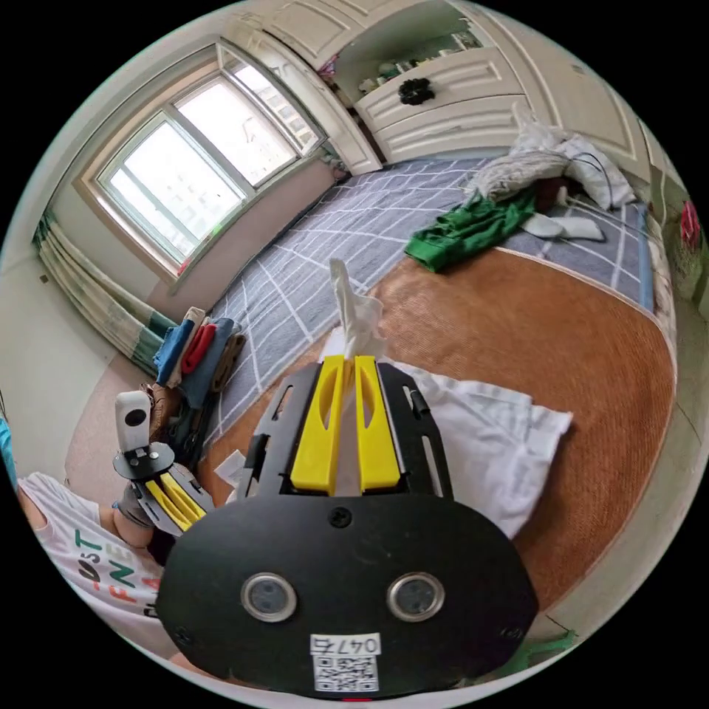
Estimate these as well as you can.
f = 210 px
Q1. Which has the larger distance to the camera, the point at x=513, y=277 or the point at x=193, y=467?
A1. The point at x=193, y=467.

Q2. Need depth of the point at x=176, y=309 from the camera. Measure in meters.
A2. 1.788 m.

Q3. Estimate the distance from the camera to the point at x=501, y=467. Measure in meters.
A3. 0.232 m.

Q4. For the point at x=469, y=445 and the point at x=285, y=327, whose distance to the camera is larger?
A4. The point at x=285, y=327.

